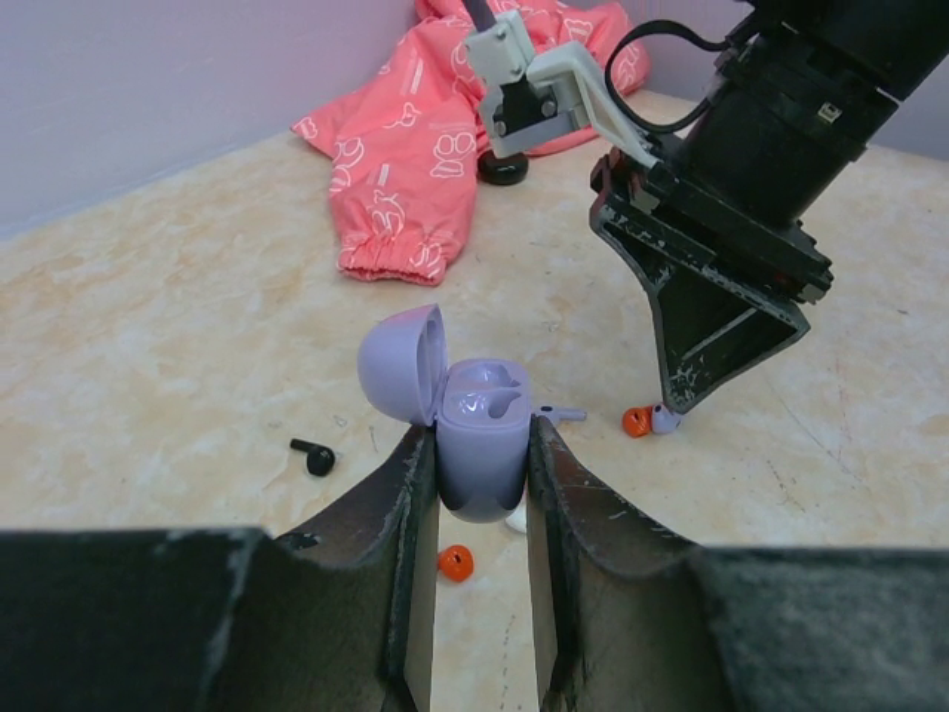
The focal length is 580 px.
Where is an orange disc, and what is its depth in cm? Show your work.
Location: (455, 562)
Opposite edges: (448, 547), (464, 579)
Size in pixels = √((464 - 448)² + (579 - 547)²) = 36 px
Physical size ≈ 1.6 cm
Depth = focal length × physical size / size in pixels = 580 × 1.6 / 36 = 25.8 cm
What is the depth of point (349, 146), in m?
0.53
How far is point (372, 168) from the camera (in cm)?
51.7
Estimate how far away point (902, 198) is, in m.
0.51
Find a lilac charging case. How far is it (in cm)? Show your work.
Location: (476, 401)
Opposite edges: (396, 315), (522, 488)
Size in pixels = √((522 - 396)² + (488 - 315)²) = 214 px
Physical size ≈ 4.6 cm
Depth = focal length × physical size / size in pixels = 580 × 4.6 / 214 = 12.5 cm
